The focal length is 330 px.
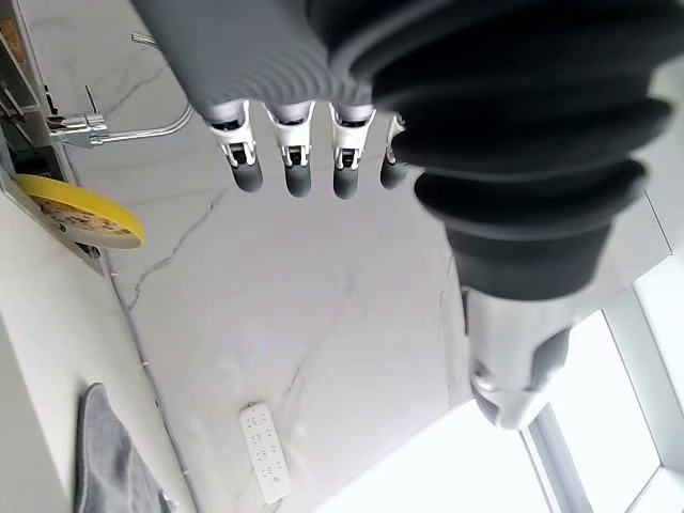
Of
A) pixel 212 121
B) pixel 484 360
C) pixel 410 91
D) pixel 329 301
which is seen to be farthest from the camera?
pixel 329 301

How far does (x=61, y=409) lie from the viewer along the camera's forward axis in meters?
0.259

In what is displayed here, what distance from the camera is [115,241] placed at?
19.64 inches

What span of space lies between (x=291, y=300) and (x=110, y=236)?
0.430m

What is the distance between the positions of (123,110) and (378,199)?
67.2 cm

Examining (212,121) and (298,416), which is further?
(298,416)

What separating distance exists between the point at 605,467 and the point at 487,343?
7.029 ft

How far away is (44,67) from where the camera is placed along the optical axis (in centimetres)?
70.2

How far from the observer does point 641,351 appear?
1.790 meters

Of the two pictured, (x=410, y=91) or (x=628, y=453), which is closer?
(x=410, y=91)

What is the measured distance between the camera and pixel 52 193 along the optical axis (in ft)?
1.155

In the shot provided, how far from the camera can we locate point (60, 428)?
0.247 metres

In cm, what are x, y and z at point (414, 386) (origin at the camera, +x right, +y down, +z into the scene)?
(19.1, 32.1, 96.2)

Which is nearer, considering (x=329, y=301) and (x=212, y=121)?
(x=212, y=121)

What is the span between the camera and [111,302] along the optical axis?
59.0cm

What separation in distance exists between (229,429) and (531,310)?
0.743 meters

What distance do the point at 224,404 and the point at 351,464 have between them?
1.152 feet

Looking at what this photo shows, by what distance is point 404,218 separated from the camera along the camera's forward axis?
1.055 m

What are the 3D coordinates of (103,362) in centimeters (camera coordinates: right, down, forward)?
(-30.3, 10.9, 41.7)

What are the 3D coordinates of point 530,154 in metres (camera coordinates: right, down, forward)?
(0.041, -0.027, 0.076)

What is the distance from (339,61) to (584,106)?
4.9 centimetres

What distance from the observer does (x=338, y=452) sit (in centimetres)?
82.5

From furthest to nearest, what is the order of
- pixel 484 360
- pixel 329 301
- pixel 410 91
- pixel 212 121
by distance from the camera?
pixel 329 301, pixel 484 360, pixel 212 121, pixel 410 91
